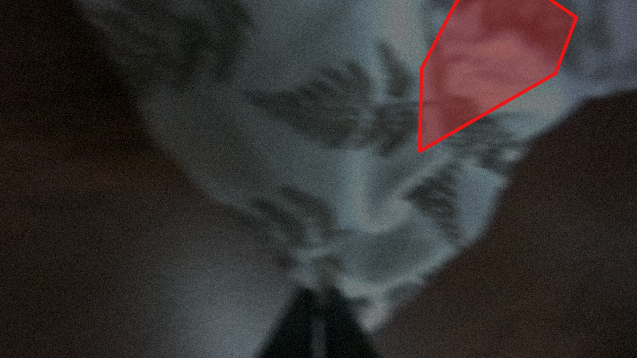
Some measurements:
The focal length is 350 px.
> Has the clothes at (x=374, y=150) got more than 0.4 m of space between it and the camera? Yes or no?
no
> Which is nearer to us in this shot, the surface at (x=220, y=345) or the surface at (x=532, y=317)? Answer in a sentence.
The nearer one is the surface at (x=220, y=345).
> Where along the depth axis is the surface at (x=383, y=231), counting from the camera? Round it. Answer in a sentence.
I'd estimate 0.19 m.
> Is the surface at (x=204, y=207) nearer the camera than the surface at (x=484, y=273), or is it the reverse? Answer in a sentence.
The surface at (x=204, y=207) is in front.
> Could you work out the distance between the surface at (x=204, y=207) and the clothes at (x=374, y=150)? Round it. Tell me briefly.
approx 0.09 m
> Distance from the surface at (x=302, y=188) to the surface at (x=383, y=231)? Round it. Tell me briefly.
~0.05 m
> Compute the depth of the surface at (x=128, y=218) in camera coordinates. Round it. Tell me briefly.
Roughly 0.15 m from the viewpoint.
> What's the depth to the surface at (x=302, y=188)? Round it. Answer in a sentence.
I'd say 0.17 m.
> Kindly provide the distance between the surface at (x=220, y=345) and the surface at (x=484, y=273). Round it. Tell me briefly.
~0.17 m
